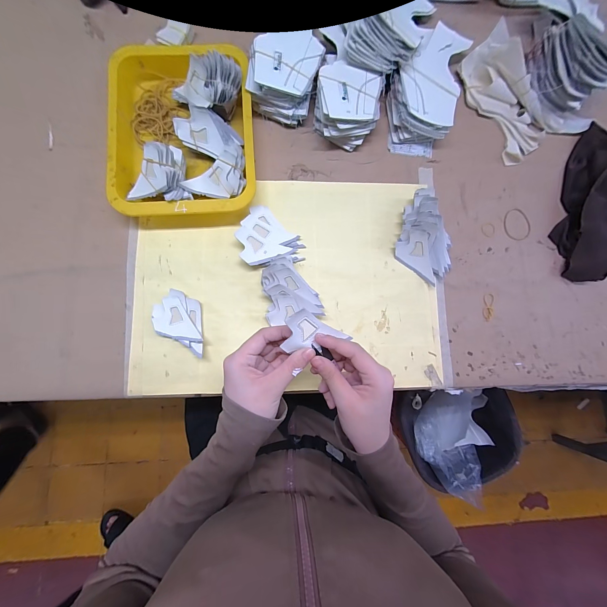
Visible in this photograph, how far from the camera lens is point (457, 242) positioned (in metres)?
0.424

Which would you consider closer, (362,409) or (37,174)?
(362,409)

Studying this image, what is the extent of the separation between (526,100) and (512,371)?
1.422ft

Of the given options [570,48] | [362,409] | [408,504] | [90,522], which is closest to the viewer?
[362,409]

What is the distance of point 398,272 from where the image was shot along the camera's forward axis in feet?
1.345

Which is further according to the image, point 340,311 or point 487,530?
point 487,530

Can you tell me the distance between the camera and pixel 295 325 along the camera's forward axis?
0.845 ft

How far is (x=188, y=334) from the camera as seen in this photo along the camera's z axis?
0.372 m

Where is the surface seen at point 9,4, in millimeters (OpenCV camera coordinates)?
(-458, -467, 422)

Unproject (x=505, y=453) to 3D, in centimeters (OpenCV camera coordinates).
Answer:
(58.4, 43.5, 78.3)

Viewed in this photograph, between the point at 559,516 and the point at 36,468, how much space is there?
2004mm

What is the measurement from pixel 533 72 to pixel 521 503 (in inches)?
57.23

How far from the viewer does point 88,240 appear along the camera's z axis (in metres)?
0.393

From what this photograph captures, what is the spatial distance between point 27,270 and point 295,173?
40.5cm

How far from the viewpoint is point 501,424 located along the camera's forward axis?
0.806 metres

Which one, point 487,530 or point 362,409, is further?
point 487,530

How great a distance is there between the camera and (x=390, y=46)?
15.23 inches

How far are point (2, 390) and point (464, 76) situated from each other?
83.0 centimetres

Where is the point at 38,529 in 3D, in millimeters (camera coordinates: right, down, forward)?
(-927, 789, 945)

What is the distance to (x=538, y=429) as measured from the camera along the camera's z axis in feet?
3.796

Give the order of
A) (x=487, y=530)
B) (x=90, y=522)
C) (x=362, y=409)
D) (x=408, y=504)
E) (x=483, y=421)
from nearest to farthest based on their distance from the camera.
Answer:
(x=362, y=409) < (x=408, y=504) < (x=483, y=421) < (x=90, y=522) < (x=487, y=530)

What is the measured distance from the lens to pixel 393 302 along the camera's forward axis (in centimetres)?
40.5

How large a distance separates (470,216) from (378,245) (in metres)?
0.158
